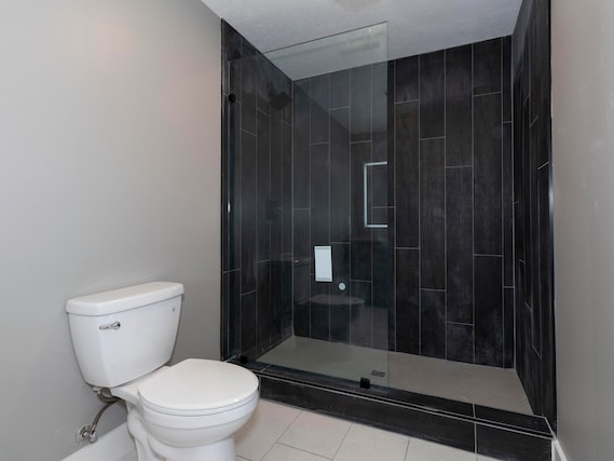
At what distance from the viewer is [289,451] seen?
1.51m

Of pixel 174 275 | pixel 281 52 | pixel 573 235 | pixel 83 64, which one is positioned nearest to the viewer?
pixel 573 235

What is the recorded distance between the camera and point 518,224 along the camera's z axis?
208cm

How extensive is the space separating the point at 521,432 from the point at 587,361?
570 millimetres

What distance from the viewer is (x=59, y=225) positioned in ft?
4.33

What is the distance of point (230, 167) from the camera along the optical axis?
2.21 meters

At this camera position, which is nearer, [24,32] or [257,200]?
[24,32]

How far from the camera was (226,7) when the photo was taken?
199 cm

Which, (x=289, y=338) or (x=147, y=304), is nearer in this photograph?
(x=147, y=304)

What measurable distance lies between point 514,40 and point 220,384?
2.67 m

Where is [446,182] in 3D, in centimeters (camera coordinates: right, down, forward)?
(103, -35, 233)

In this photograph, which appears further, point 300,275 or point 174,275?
point 300,275

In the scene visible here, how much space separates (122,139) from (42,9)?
52 cm

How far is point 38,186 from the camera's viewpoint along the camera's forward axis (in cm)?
126

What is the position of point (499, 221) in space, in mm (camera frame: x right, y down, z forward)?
(1345, -60, 2194)

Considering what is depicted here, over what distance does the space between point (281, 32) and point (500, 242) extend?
2.10 meters

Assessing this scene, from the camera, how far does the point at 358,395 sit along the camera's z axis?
170cm

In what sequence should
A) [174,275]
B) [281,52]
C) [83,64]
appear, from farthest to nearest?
[281,52]
[174,275]
[83,64]

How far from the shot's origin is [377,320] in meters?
2.06

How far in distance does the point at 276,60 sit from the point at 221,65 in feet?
1.22

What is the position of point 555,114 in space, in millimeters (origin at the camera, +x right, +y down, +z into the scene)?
(1041, -484, 1304)

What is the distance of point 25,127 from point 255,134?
1.30 metres

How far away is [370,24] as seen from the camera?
6.88 feet
